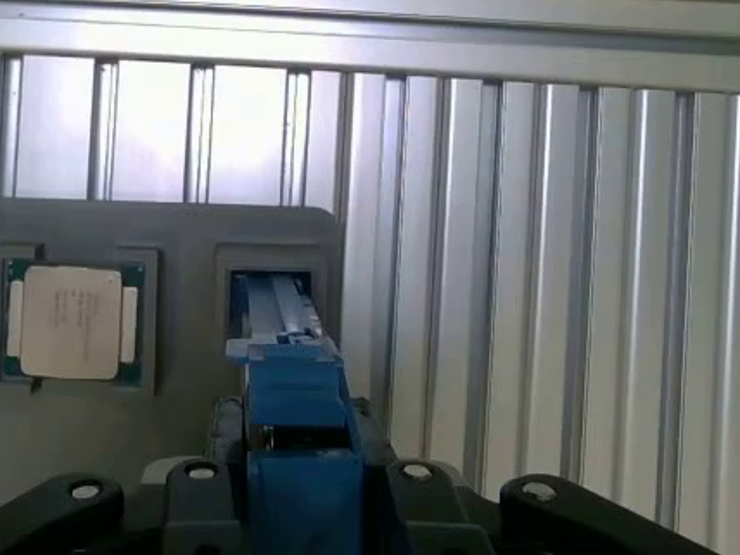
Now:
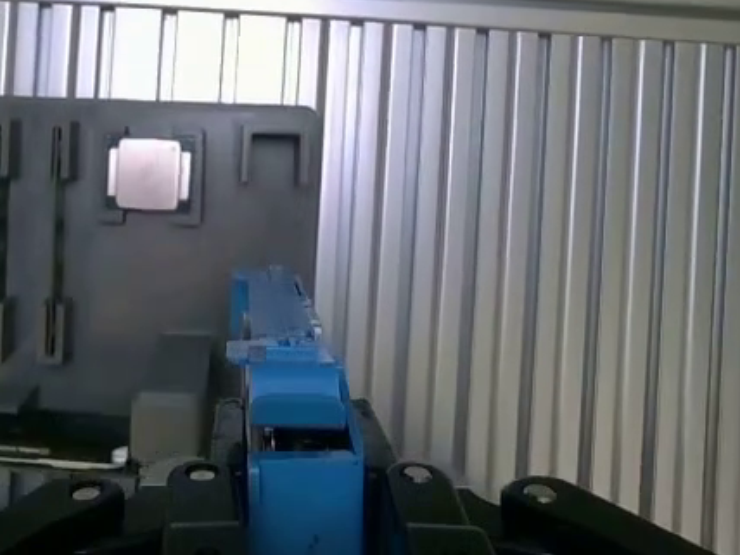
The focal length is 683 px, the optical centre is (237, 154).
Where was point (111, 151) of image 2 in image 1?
[14, 285]
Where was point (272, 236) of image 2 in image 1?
hidden
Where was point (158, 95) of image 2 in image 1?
[90, 190]
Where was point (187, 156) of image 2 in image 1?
[133, 294]
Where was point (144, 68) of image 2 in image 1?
[70, 147]
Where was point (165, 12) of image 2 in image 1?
[99, 62]
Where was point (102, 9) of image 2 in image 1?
[4, 57]
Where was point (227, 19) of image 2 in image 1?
[197, 70]
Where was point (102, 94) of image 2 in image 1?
[6, 187]
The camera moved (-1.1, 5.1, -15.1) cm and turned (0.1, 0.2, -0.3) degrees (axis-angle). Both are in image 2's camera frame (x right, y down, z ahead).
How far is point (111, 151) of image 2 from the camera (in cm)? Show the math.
Match in image 1: (14, 285)
Lens distortion: small
With the camera's turn undone = (14, 285) rotated by (-0.1, -0.2, 0.3) degrees = (11, 285)
Disparity in y = 285 - 151 = 134 px
Pixels from centre = 285 - 154 = 131 px
Depth = (focal length * move down - pixels from centre * move ahead) / disparity = (683 * 5.1 - 131 * (-15.1)) / 134 = (3483.3 - (-1978.1)) / 134 = 5461.4 / 134 = 40.8 cm
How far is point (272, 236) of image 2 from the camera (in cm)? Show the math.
Match in image 1: hidden, so can't triangulate
Depth by eye ≈ 41.7 cm
